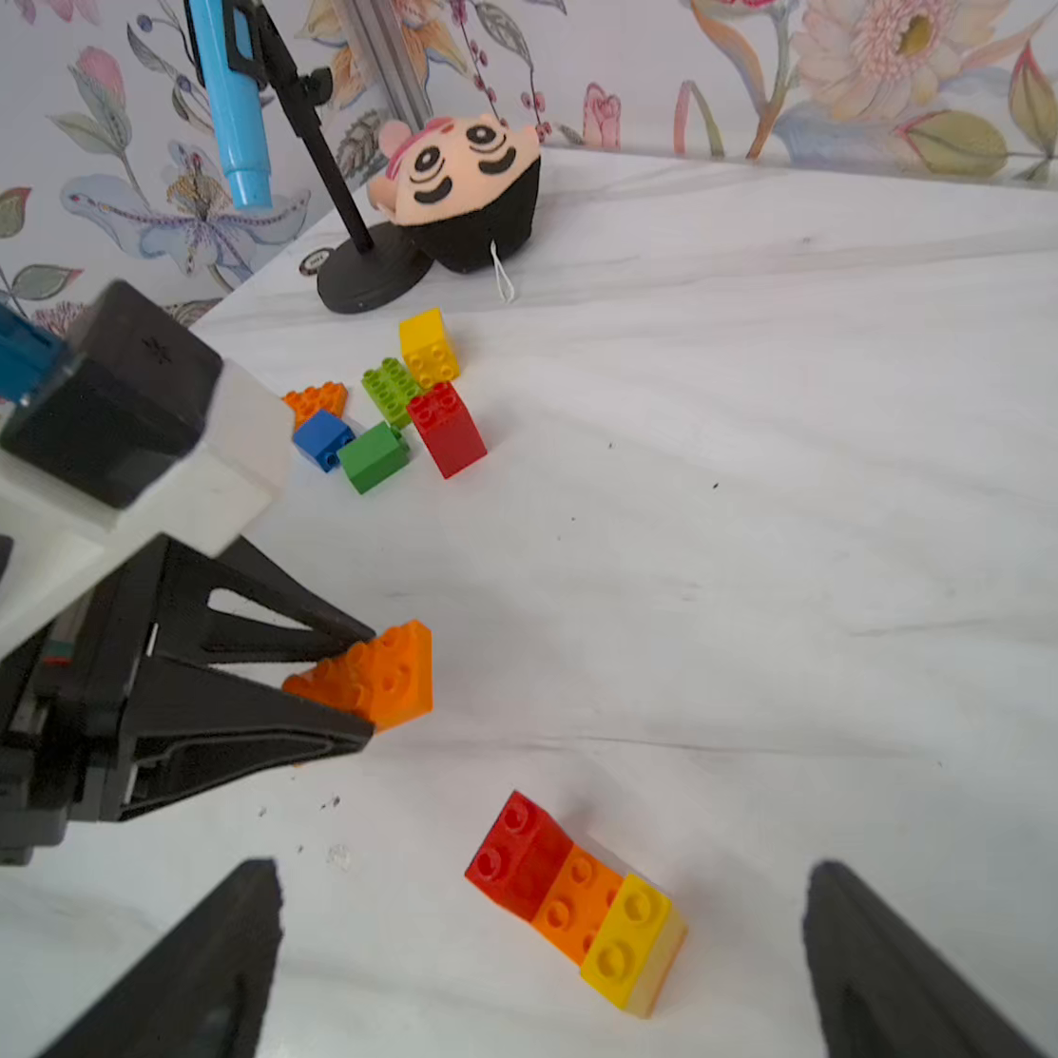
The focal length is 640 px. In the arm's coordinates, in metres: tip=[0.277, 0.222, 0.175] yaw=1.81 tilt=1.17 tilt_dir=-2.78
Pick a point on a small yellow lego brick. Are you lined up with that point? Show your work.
Small yellow lego brick: at (639, 940)
Where the gripper would land if lowered vertically: (675, 1026)
Gap right in the image ≈ -0.003 m
Gap up in the image ≈ 0.016 m
Image right, in the arm's axes = (cos(yaw), sin(yaw)) = (cos(1.81), sin(1.81)) = (-0.237, 0.972)
Image up, in the arm's axes = (-sin(yaw), cos(yaw)) = (-0.972, -0.237)
Move = gap right * image right + gap up * image up = -0.003 * (-0.237, 0.972) + 0.016 * (-0.972, -0.237) = (-0.015, -0.007) m
Target = tip + move = (0.277, 0.222) + (-0.015, -0.007) = (0.262, 0.215) m
Length of the move = sqrt((-0.015)^2 + (-0.007)^2) = 0.017 m
Lined up (within 0.02 m)? 0.017 < 0.02, so yes
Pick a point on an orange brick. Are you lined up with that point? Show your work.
Orange brick: at (582, 893)
Where the gripper would land if lowered vertically: (675, 1026)
Gap right in the image ≈ -0.021 m
Gap up in the image ≈ 0.031 m
Image right, in the arm's axes = (cos(yaw), sin(yaw)) = (cos(1.81), sin(1.81)) = (-0.237, 0.972)
Image up, in the arm's axes = (-sin(yaw), cos(yaw)) = (-0.972, -0.237)
Move = gap right * image right + gap up * image up = -0.021 * (-0.237, 0.972) + 0.031 * (-0.972, -0.237) = (-0.025, -0.028) m
Target = tip + move = (0.277, 0.222) + (-0.025, -0.028) = (0.252, 0.194) m
Length of the move = sqrt((-0.025)^2 + (-0.028)^2) = 0.038 m
Lined up (within 0.02 m)? 0.038 >= 0.02, so no
